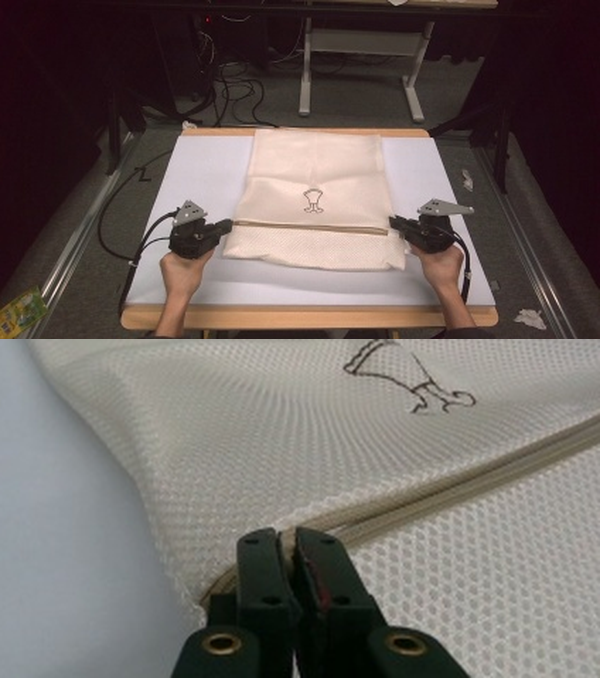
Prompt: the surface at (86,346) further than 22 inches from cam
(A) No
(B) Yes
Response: A

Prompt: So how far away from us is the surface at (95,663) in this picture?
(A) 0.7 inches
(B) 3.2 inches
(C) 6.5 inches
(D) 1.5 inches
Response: C

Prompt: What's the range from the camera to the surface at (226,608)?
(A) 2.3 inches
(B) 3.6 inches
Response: B

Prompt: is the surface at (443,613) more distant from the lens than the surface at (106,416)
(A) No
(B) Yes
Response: A

